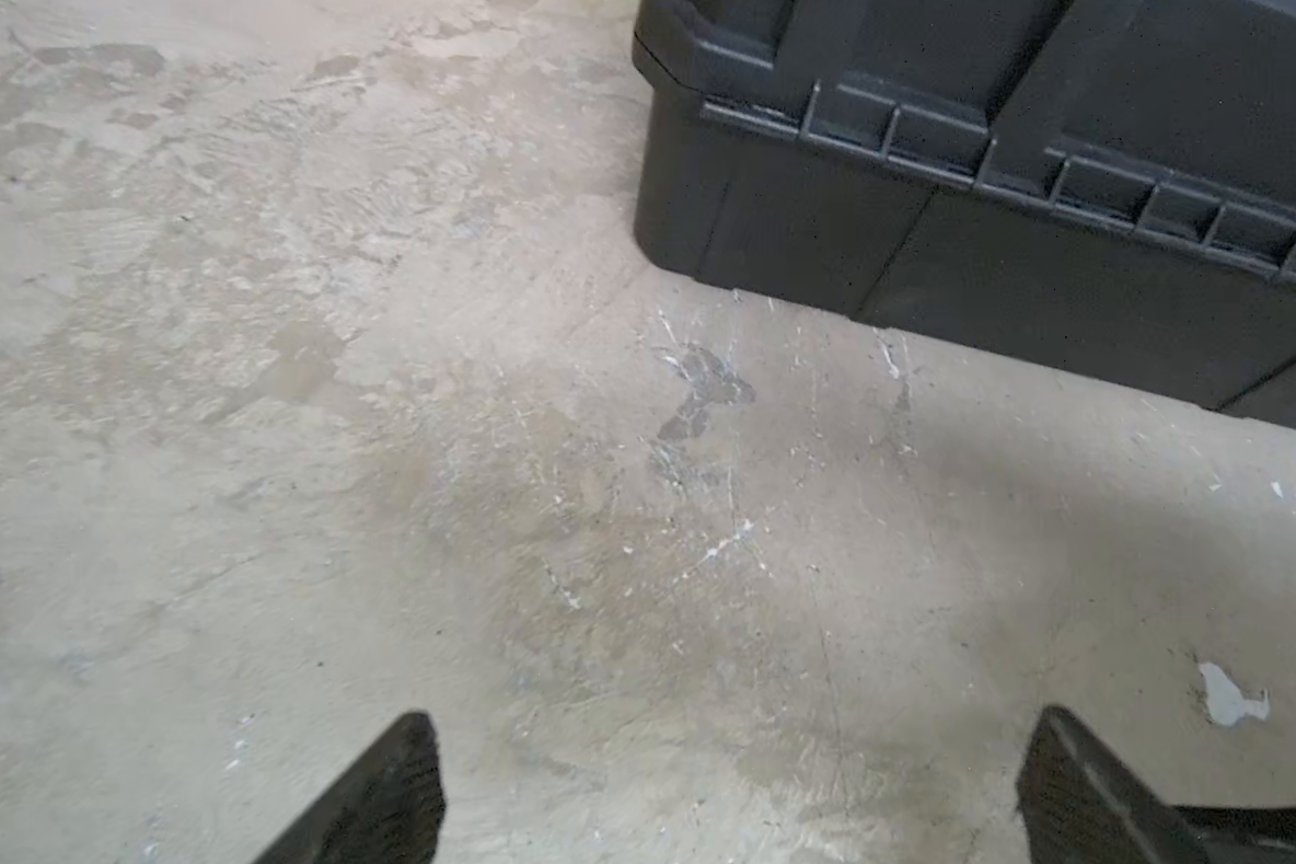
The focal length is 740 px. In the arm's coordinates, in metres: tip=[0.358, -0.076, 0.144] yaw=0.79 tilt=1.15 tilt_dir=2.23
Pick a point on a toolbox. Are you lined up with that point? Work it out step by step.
Toolbox: pixel (1163, 84)
Going straight down, the gripper lands at: (600, 850)
Offset right in the image ≈ 0.125 m
Offset up in the image ≈ 0.169 m
Image right, in the arm's axes = (cos(yaw), sin(yaw)) = (cos(0.79), sin(0.79)) = (0.704, 0.710)
Image up, in the arm's axes = (-sin(yaw), cos(yaw)) = (-0.710, 0.704)
Move = offset right × image right + offset up × image up = 0.125 × (0.704, 0.710) + 0.169 × (-0.710, 0.704) = (-0.032, 0.208) m
Target = tip + move = (0.358, -0.076) + (-0.032, 0.208) = (0.326, 0.132) m
Distance to move = √((-0.032)² + 0.208²) = 0.210 m
Lined up (within 0.02 m)? 0.210 ≥ 0.02, so no
